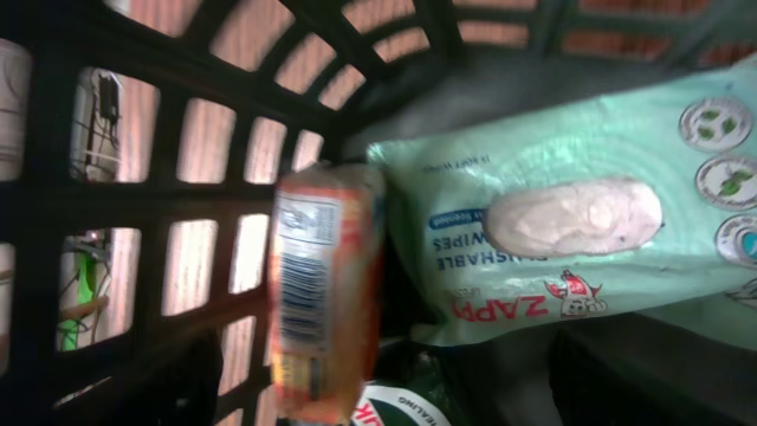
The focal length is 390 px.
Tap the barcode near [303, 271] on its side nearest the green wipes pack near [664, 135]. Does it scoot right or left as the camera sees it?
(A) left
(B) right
A
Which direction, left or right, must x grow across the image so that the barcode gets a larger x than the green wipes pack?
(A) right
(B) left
B
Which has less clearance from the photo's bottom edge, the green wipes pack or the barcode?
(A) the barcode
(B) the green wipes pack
A
